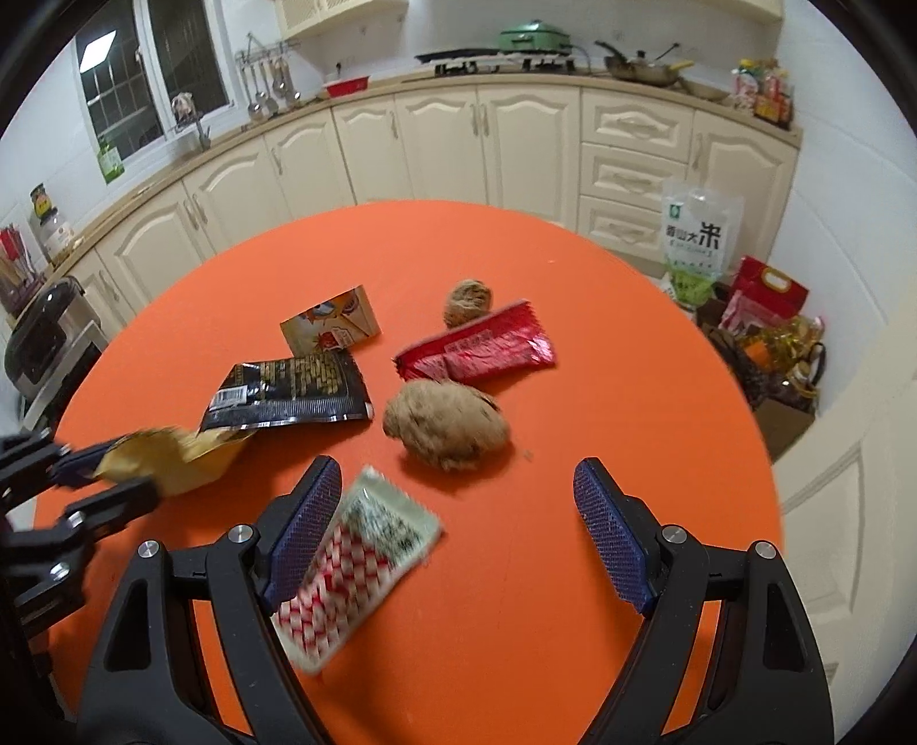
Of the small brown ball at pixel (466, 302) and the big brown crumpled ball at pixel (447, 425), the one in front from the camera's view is the big brown crumpled ball.
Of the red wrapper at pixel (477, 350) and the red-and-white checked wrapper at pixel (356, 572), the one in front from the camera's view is the red-and-white checked wrapper.
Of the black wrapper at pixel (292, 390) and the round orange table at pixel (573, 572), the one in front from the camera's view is the round orange table.
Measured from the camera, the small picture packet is one hundred eighty-four millimetres away.
